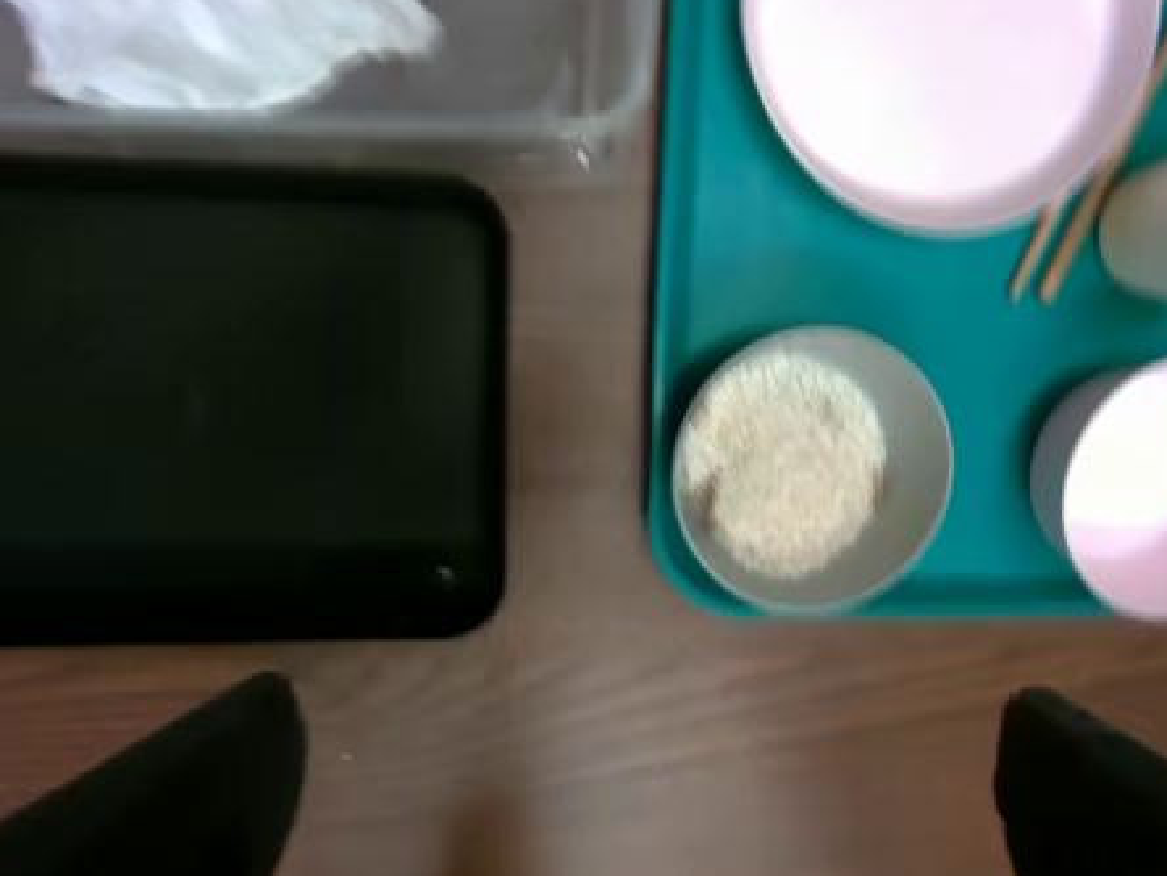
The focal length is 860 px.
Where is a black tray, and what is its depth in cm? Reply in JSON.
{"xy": [159, 359], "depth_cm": 35.5}
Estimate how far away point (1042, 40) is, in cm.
38.3
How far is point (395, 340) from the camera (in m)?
0.37
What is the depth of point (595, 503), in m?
0.39
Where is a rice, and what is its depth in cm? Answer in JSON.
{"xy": [784, 443], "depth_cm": 38.8}
